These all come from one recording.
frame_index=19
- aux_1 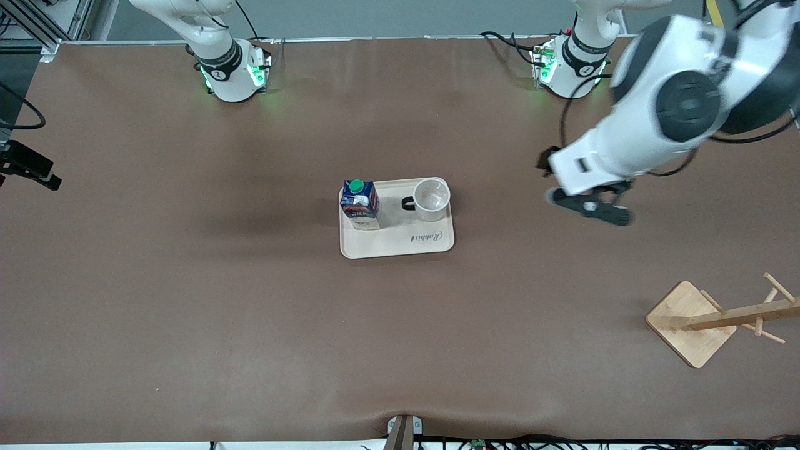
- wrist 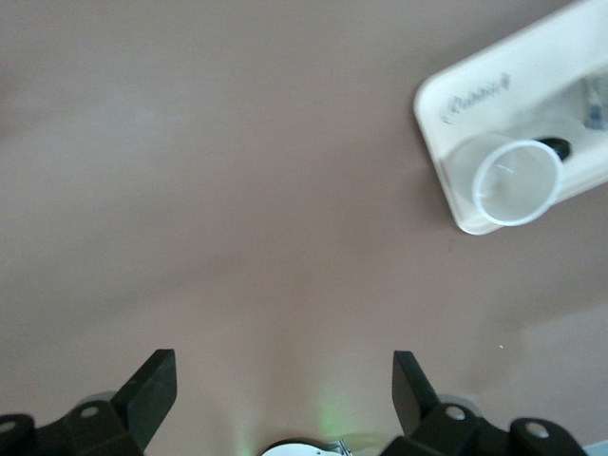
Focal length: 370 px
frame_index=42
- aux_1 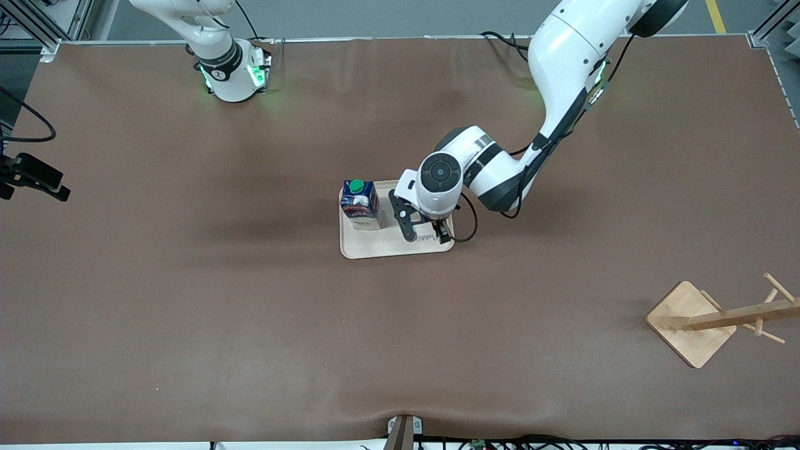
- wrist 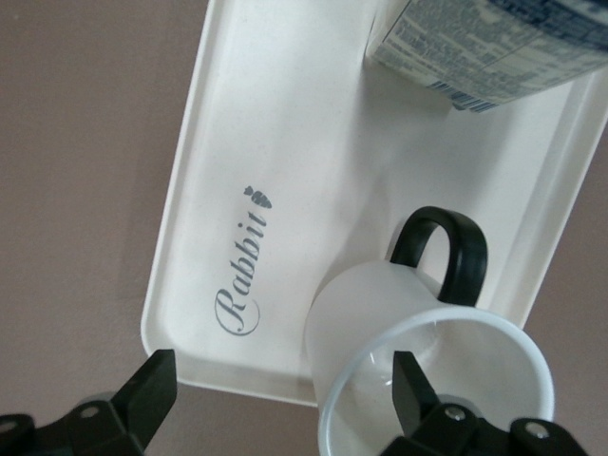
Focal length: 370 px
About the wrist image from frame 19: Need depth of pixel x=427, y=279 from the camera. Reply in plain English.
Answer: The camera sees pixel x=427, y=279 at a depth of 540 mm.
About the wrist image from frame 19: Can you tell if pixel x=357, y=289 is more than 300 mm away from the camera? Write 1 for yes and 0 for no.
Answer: 1
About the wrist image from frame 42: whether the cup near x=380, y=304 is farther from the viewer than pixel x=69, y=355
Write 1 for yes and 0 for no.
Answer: 0
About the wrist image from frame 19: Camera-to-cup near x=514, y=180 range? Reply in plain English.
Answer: The camera is separated from the cup near x=514, y=180 by 470 mm.
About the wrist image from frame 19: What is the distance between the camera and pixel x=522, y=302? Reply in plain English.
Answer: The depth of pixel x=522, y=302 is 561 mm.
